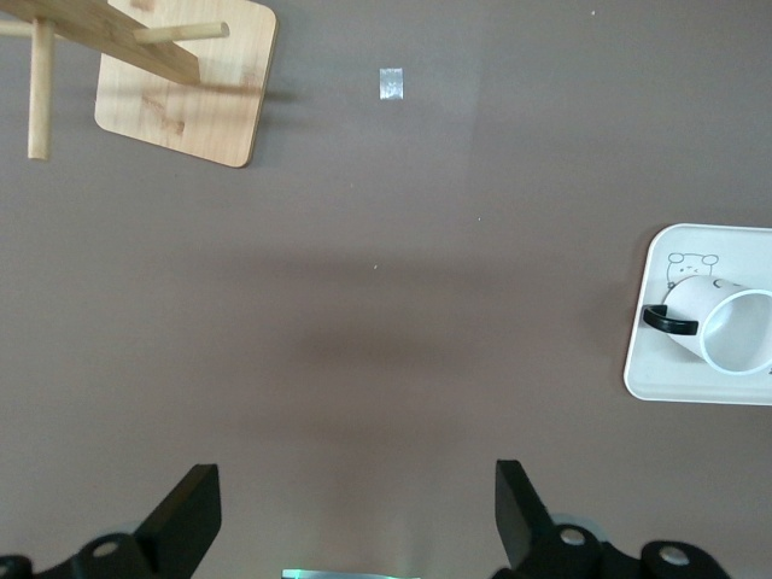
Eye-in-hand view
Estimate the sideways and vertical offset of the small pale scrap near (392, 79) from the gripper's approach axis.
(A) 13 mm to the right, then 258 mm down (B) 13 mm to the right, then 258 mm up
(B)
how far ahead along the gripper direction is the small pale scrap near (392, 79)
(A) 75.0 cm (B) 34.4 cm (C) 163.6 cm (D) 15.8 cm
(B)
